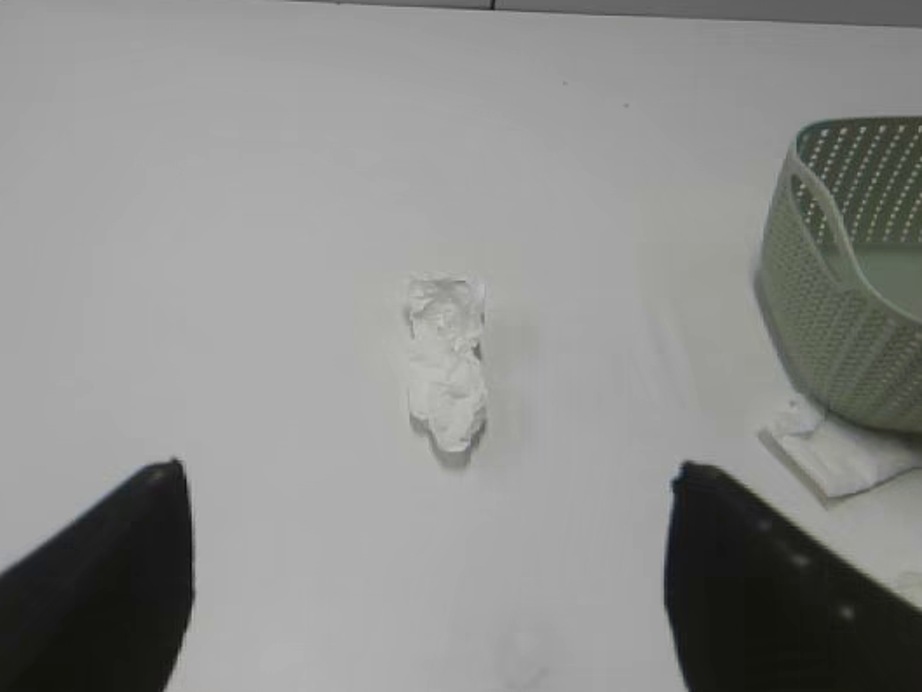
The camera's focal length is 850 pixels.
Is the basket near x=860, y=339 to your left, gripper-wise?
=> nope
find the forward offset of the basket near x=860, y=339 from the fingertips along the approach axis
=> Around 26.0 cm forward.
